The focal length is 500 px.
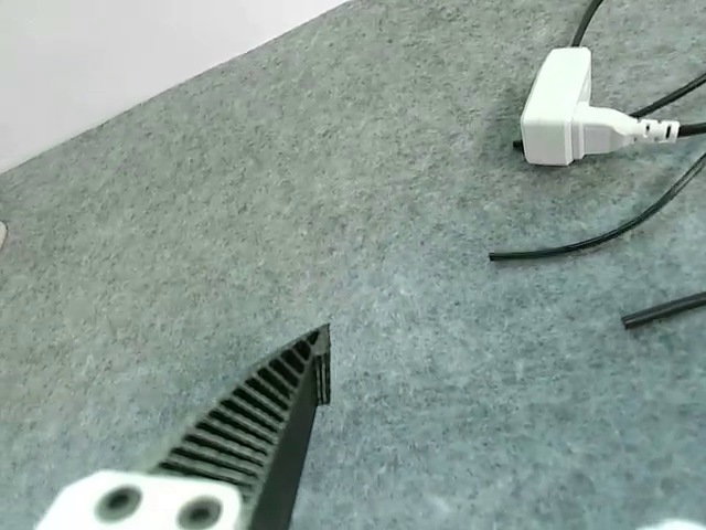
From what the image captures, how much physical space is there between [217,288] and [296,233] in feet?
0.181

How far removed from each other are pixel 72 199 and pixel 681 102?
401mm

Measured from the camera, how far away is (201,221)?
0.315 m

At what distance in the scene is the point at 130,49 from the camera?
379mm

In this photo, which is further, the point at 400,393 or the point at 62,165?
the point at 62,165

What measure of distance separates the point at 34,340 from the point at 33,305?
31 mm

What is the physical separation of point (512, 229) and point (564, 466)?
10.1 cm

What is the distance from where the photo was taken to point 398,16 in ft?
1.083

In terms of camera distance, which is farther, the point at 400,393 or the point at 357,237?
the point at 357,237

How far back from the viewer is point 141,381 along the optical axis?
0.276m

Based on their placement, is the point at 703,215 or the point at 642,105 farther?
the point at 642,105

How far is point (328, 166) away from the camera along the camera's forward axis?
0.962ft

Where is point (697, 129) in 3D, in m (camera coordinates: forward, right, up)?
(0.192, 0.133, 0.052)

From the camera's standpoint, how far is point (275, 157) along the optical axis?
12.42 inches

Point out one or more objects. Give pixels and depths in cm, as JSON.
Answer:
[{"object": "plug", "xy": [618, 126], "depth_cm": 20.0}]

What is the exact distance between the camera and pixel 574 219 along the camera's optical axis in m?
0.218

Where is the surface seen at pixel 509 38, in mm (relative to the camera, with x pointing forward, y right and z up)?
(282, 88, 128)

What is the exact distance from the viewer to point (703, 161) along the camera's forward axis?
19.7 centimetres
